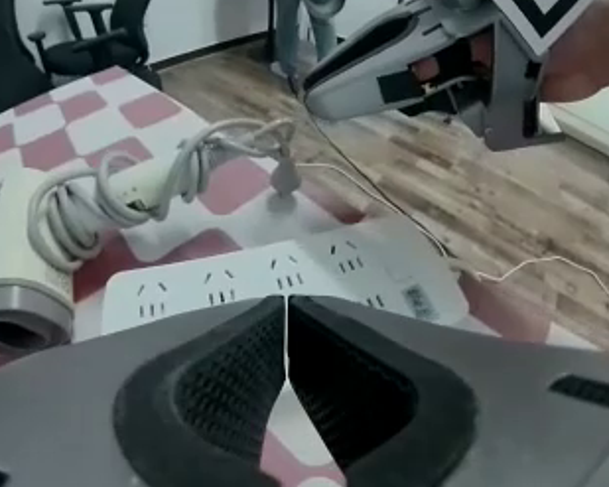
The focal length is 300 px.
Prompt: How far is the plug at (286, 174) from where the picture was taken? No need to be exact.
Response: 0.24 metres

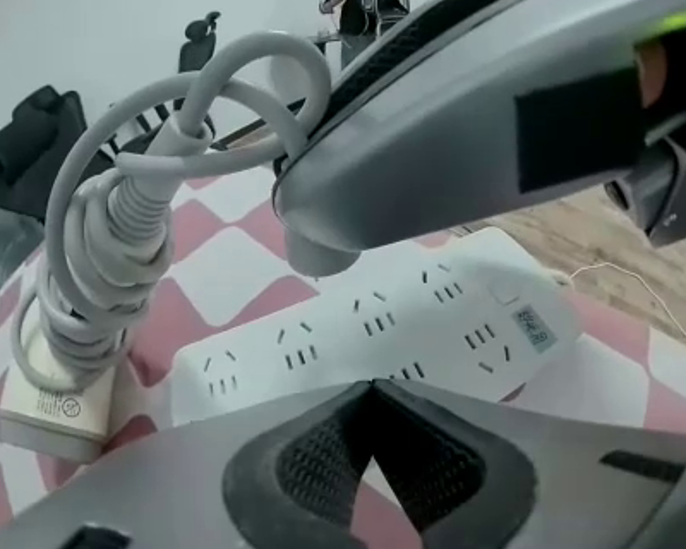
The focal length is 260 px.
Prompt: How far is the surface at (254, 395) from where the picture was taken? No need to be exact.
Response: 0.12 metres

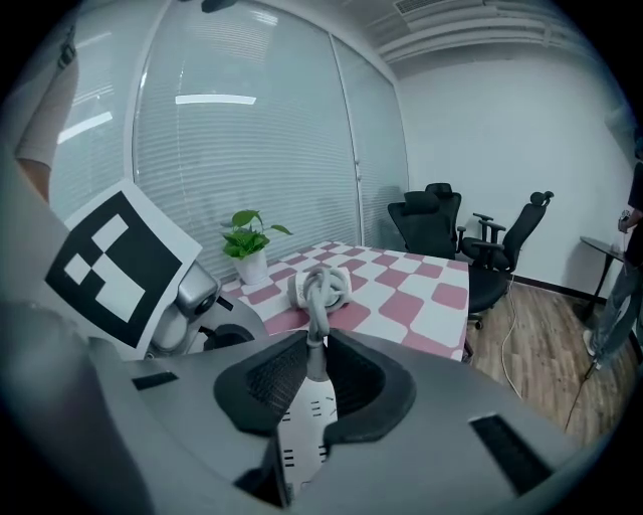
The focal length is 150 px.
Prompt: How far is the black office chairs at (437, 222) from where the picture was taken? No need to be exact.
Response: 1.04 metres

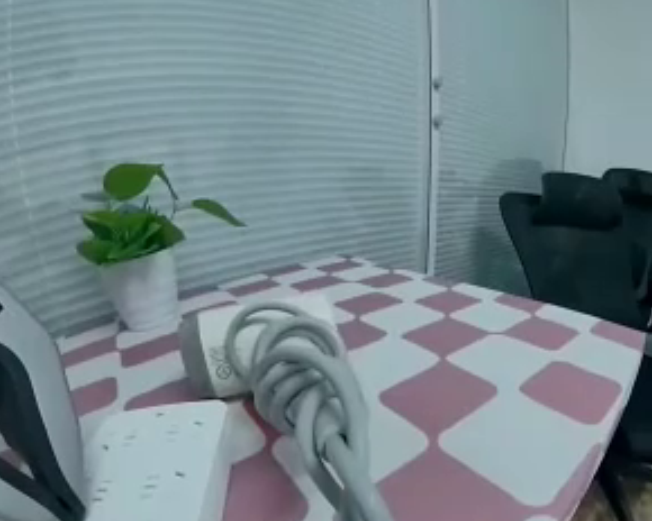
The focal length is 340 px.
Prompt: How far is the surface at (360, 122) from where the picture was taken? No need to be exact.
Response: 0.82 metres

